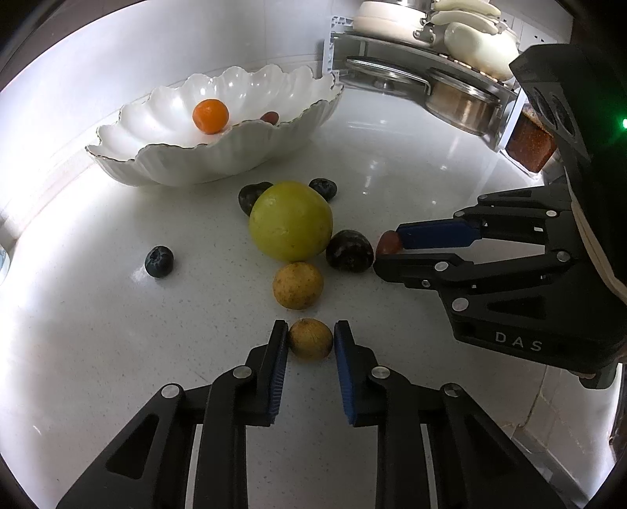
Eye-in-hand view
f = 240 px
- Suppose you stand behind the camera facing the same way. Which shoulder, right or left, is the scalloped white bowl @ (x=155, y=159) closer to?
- left
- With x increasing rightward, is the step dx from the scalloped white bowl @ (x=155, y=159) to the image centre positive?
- yes
